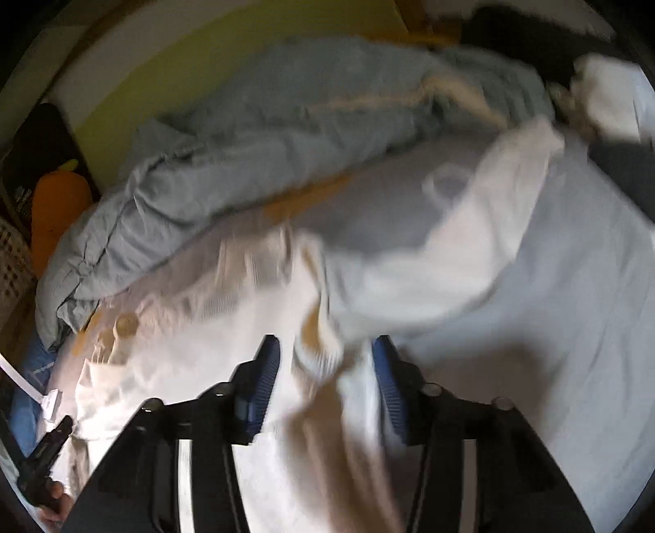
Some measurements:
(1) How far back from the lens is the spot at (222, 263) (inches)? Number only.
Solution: 10.6
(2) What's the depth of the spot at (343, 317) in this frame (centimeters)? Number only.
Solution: 16.0
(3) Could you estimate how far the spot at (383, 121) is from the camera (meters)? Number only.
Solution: 0.324
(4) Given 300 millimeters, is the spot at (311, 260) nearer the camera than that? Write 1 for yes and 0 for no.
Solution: 1
